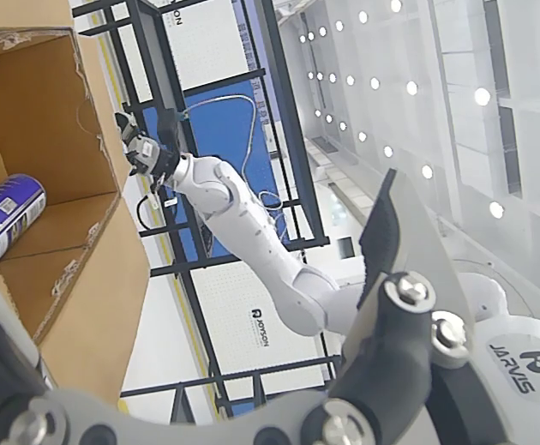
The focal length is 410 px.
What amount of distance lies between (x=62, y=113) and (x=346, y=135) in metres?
6.762

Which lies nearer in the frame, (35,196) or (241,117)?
(35,196)

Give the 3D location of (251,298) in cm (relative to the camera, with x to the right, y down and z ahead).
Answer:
(-16.6, 64.9, 370.2)

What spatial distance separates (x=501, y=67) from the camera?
4.709 m

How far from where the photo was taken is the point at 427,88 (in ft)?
18.107

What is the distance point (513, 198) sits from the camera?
5.125 m

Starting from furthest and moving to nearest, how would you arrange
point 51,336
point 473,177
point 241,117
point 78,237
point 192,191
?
1. point 473,177
2. point 241,117
3. point 192,191
4. point 78,237
5. point 51,336

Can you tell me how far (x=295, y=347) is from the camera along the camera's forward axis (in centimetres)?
392.1

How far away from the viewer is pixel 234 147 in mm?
3311

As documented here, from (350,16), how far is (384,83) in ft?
3.847

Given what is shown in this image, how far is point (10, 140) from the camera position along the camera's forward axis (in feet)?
1.630

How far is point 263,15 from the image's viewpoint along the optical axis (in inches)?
39.45

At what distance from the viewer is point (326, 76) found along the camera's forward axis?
6628 millimetres

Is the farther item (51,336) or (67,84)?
(67,84)

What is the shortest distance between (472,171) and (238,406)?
3.841m

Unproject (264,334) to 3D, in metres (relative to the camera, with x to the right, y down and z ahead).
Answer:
(-0.061, 0.976, 3.846)

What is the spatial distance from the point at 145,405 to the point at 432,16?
5.145 meters

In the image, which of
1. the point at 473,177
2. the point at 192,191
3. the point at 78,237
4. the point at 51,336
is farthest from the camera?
the point at 473,177

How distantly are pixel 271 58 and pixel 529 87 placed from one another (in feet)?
14.683

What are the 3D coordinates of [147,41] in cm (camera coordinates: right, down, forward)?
(-32.0, -48.2, 101.4)

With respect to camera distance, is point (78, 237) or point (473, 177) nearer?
point (78, 237)

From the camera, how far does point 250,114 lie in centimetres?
323.4

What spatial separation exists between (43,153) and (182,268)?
74.4 cm
